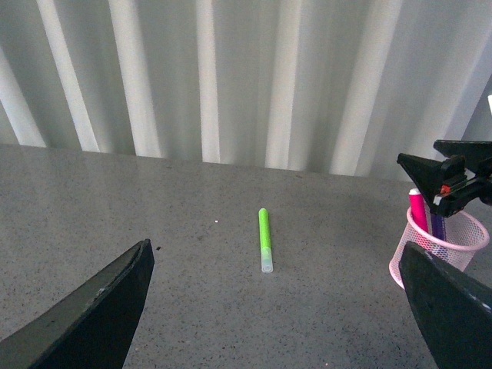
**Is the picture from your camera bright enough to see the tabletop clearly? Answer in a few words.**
Yes, it's well lit.

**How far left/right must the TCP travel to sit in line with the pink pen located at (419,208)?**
20.3 cm to the right.

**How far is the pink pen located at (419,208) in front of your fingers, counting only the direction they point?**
Approx. 23.3 cm.

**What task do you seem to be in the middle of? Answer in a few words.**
Putting pens in a cup.

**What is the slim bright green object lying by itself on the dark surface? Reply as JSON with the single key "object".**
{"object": "marker or highlighter pen"}

